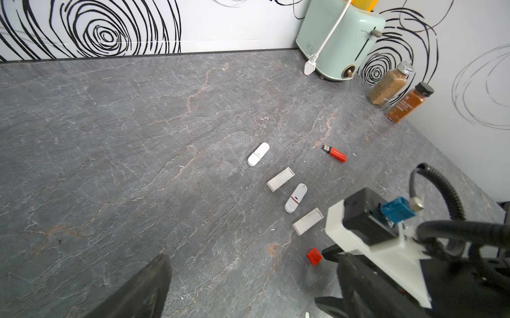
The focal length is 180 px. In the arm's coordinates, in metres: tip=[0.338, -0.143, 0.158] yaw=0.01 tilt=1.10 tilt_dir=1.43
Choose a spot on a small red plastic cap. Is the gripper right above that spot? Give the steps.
Small red plastic cap: pixel (314, 255)
Going straight down, the gripper lands at: (217, 280)
Error right in the image: about 0.136 m
Error up in the image: about 0.031 m
Image right, in the arm's axes = (cos(yaw), sin(yaw)) = (cos(0.01), sin(0.01)) = (1.000, 0.010)
Image up, in the arm's axes = (-sin(yaw), cos(yaw)) = (-0.010, 1.000)
Move = error right * image right + error up * image up = 0.136 * (1.000, 0.010) + 0.031 * (-0.010, 1.000) = (0.136, 0.032) m
Target = tip + move = (0.338, -0.143) + (0.136, 0.032) = (0.474, -0.111) m
Distance to move = sqrt(0.136^2 + 0.032^2) = 0.140 m
Lined up (within 0.02 m)? 0.140 >= 0.02, so no
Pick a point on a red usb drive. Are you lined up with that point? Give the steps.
Red usb drive: pixel (335, 154)
Going straight down, the gripper lands at: (217, 280)
Error right in the image: about 0.226 m
Error up in the image: about 0.219 m
Image right, in the arm's axes = (cos(yaw), sin(yaw)) = (cos(0.01), sin(0.01)) = (1.000, 0.010)
Image up, in the arm's axes = (-sin(yaw), cos(yaw)) = (-0.010, 1.000)
Move = error right * image right + error up * image up = 0.226 * (1.000, 0.010) + 0.219 * (-0.010, 1.000) = (0.224, 0.221) m
Target = tip + move = (0.338, -0.143) + (0.224, 0.221) = (0.562, 0.078) m
Distance to move = sqrt(0.224^2 + 0.221^2) = 0.315 m
Lined up (within 0.02 m)? 0.315 >= 0.02, so no
